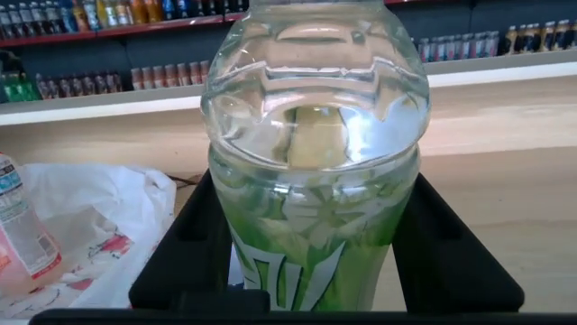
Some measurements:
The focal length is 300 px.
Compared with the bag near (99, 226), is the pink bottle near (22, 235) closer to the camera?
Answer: Yep.
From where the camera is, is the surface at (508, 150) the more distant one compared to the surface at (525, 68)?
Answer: Yep.
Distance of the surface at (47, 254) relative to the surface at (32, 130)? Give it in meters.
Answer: 0.390
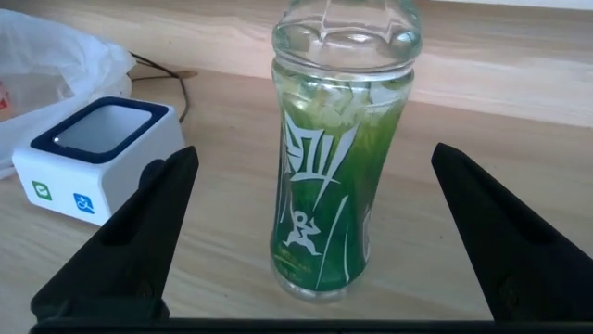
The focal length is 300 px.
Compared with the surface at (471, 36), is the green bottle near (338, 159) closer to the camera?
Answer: Yep.
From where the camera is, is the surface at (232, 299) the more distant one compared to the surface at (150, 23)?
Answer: Nope.
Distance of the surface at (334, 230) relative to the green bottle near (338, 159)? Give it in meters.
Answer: 0.048
